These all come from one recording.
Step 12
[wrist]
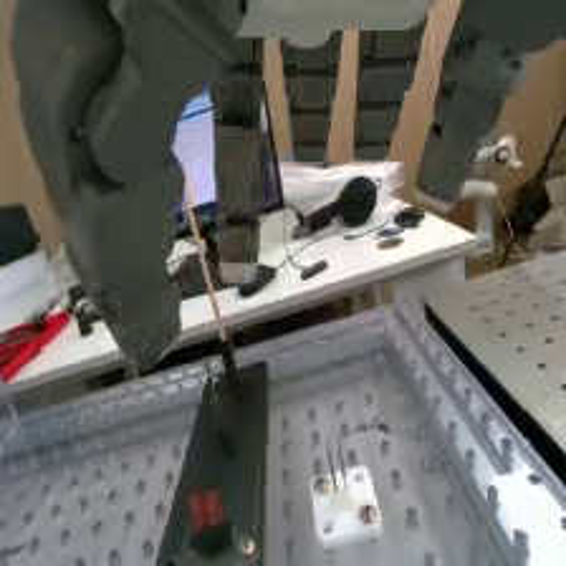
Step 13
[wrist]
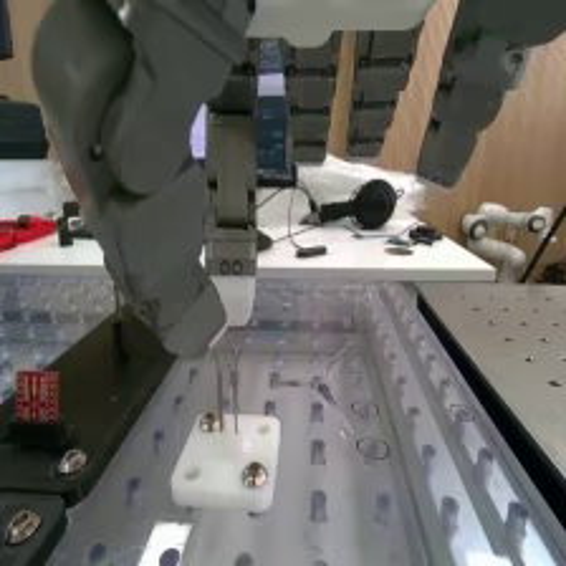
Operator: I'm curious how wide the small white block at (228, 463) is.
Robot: 1.6 inches
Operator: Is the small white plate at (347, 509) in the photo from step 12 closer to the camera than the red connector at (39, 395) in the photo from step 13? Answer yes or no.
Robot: no
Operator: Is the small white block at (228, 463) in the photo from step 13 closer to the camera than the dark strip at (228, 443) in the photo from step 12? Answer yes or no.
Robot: yes
